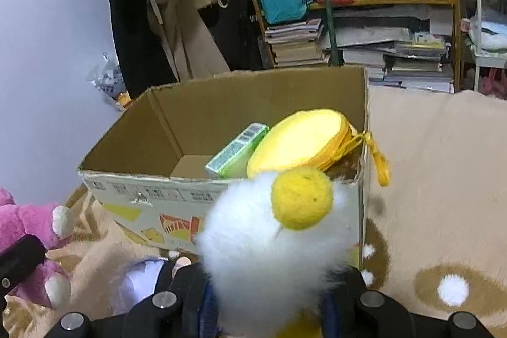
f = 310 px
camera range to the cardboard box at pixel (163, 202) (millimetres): 228
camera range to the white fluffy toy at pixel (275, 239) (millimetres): 81
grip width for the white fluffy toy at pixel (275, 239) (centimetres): 4.2
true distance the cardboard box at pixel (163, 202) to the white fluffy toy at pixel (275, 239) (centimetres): 16.9
